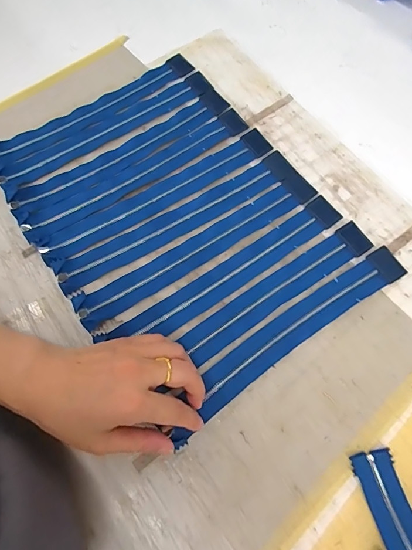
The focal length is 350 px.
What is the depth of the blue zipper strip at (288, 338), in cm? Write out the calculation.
Opposite edges: (202, 406), (398, 261)
Real size ≈ 23.6 cm
Size in the image = √((398 - 202)² + (406 - 261)²) = 244 px
Distance from the camera = focal length · real size / size in the image = 350 · 23.6 / 244 = 33.9 cm
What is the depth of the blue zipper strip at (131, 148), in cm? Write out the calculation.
Opposite edges: (29, 225), (218, 96)
Real size ≈ 27.5 cm
Size in the image = √((218 - 29)² + (225 - 96)²) = 229 px
Distance from the camera = focal length · real size / size in the image = 350 · 27.5 / 229 = 42.0 cm
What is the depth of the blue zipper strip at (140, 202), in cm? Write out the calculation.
Opposite edges: (47, 266), (252, 130)
Real size ≈ 27.8 cm
Size in the image = √((252 - 47)² + (266 - 130)²) = 246 px
Distance from the camera = focal length · real size / size in the image = 350 · 27.8 / 246 = 39.6 cm
